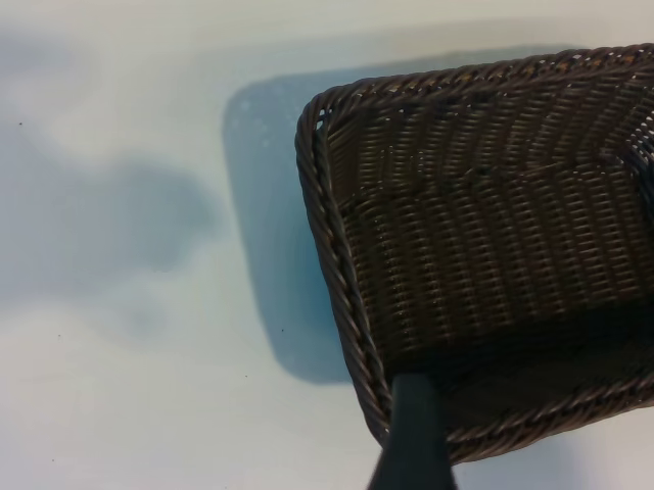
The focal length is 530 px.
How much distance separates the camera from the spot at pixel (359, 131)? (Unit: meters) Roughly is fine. approximately 0.30 meters
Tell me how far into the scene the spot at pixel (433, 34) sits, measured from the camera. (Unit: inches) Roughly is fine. approximately 16 inches
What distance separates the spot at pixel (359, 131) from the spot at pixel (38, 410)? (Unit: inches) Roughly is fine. approximately 9 inches
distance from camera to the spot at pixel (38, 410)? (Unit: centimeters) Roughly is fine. approximately 29 centimeters
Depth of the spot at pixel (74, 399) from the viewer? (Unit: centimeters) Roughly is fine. approximately 29 centimeters
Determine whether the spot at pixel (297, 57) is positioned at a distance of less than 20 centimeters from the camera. nope
